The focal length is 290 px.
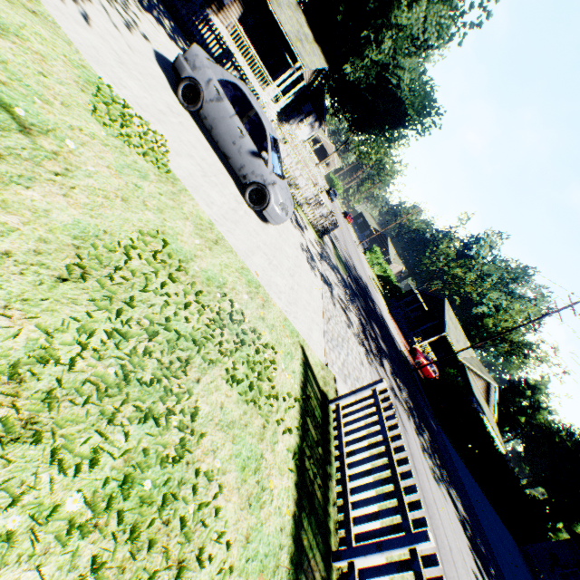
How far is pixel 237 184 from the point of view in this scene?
841 cm

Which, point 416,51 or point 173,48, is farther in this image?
point 416,51

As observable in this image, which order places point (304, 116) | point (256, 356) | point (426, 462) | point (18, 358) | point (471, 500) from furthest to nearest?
point (304, 116), point (471, 500), point (426, 462), point (256, 356), point (18, 358)

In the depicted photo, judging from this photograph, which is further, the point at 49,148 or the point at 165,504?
the point at 49,148

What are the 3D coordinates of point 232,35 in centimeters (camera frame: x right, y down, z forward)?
(-449, -1983, 2262)

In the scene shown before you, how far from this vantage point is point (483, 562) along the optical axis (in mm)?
11219

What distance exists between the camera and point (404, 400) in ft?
47.0

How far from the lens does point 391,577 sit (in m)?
4.56

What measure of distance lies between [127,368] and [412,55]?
3345 cm

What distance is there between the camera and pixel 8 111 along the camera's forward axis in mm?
2922

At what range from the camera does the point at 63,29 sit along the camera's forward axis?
4566 mm

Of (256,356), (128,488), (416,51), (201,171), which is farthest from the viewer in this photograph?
(416,51)

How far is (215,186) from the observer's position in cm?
679

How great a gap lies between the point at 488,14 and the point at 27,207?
113 ft

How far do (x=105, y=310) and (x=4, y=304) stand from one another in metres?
0.74

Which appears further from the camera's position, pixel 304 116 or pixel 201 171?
pixel 304 116

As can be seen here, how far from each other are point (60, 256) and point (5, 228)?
1.32 feet

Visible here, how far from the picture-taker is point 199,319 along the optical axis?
3766 millimetres

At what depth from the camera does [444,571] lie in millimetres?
7082

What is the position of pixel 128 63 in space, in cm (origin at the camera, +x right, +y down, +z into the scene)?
(-336, -470, 602)

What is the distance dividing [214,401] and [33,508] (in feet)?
5.88

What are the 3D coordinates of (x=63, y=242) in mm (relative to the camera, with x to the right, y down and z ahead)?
(-2124, -447, 2725)

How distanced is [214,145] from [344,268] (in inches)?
499
